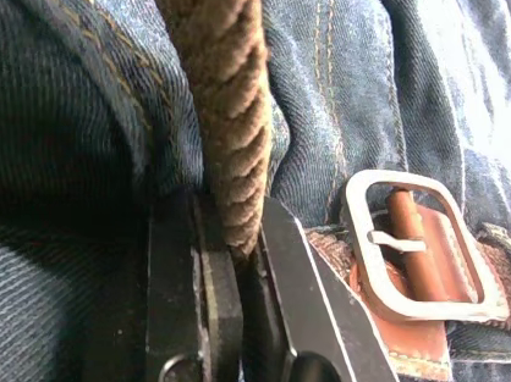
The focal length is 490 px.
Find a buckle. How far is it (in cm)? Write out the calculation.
Position in the image: (488, 306)
Edge pixels: (372, 169), (449, 319)
Apparent size = sqrt((449 - 372)**2 + (319 - 169)**2) = 169 px
Physical size ~ 4.0 cm
Distance from the camera = focal length * physical size / apparent size = 490 * 4.0 / 169 = 11.6 cm
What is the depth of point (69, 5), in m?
0.072
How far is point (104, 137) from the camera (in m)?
0.080
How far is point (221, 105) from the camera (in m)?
0.058
